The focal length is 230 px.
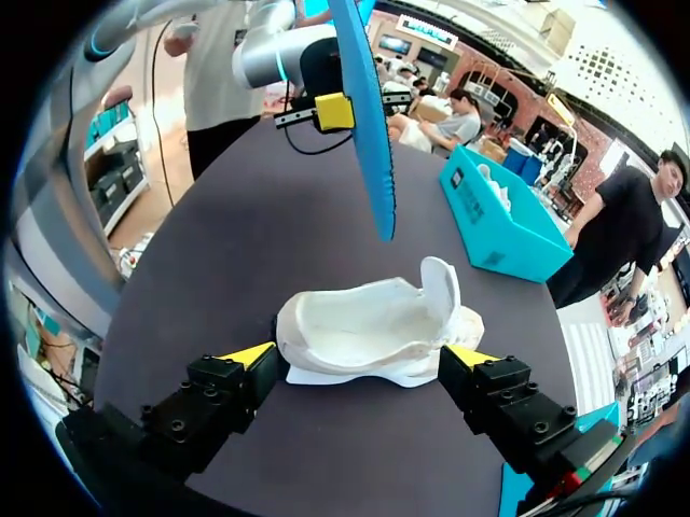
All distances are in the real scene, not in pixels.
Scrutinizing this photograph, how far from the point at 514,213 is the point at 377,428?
77.0 centimetres

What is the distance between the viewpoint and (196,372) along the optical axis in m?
0.061

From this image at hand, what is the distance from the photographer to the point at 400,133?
174.1 cm

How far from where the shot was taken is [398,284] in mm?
227

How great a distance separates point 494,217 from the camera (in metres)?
0.397

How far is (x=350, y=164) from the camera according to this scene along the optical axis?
0.574 metres

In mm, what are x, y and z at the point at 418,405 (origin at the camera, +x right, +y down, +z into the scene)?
(79, 189, 256)

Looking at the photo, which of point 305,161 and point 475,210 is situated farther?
point 305,161

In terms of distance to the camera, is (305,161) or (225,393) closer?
(225,393)

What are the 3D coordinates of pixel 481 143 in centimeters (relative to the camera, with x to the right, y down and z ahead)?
(276.8, -276.5, 410.6)

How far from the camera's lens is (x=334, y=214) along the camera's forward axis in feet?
1.416

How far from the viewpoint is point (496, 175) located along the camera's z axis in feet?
2.065

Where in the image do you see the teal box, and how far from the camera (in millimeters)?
(529, 242), 380 millimeters

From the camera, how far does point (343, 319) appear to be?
248 mm

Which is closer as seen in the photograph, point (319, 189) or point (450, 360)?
point (450, 360)

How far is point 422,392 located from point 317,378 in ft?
0.477

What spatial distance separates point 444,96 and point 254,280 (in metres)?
6.267

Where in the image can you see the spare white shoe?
[500, 196]

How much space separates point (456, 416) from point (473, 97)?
2.172 metres
